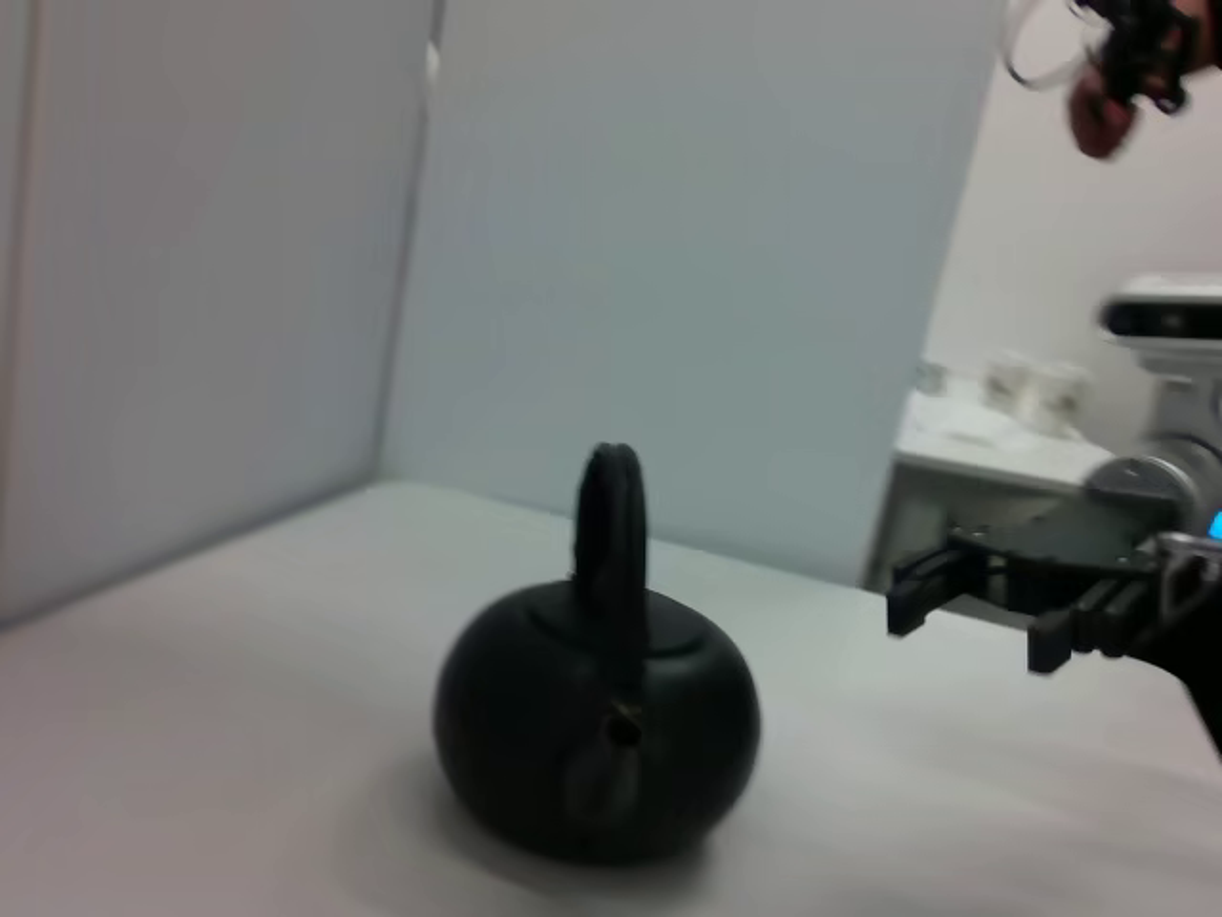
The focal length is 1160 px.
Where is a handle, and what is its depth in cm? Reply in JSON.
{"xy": [613, 530], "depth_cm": 44.1}
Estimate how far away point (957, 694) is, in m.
0.69
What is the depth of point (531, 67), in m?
0.87
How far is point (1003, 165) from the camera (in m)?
2.56
